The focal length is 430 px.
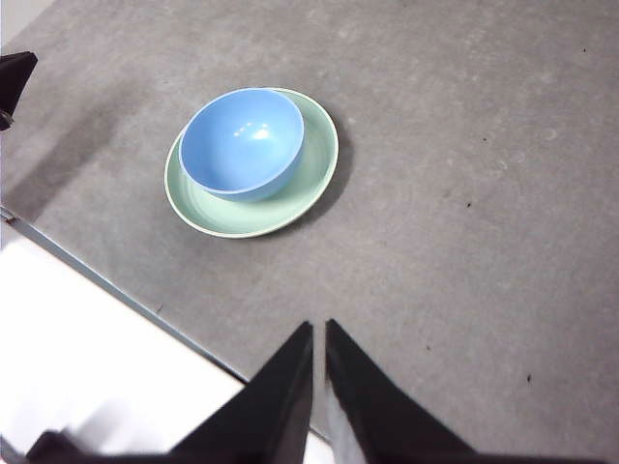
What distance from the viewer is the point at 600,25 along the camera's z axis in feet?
1.659

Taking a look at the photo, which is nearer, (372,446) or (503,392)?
(372,446)

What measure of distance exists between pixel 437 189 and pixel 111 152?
1.332ft

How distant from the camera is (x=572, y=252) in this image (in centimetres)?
39.6

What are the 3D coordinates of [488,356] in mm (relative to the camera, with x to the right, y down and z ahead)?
(145, 106, 370)

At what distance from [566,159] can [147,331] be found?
45.2cm

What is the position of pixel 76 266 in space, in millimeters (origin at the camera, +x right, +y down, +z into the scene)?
(-270, 40, 493)

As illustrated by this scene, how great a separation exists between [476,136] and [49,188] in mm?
514

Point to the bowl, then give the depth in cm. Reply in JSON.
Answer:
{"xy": [242, 143], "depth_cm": 50.4}

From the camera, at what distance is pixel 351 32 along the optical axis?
577 millimetres

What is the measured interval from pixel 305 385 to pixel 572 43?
0.558 metres

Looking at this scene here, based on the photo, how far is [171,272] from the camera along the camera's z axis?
1.524ft

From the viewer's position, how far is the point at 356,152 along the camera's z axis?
1.603 ft

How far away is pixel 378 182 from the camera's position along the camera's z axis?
0.466 m

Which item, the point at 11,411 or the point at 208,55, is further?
the point at 208,55

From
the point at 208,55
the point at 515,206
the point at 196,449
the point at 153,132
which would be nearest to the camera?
the point at 196,449

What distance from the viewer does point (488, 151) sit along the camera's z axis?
0.458m

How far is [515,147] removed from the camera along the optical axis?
0.454 metres

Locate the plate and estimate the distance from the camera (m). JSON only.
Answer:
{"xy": [315, 168], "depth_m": 0.480}
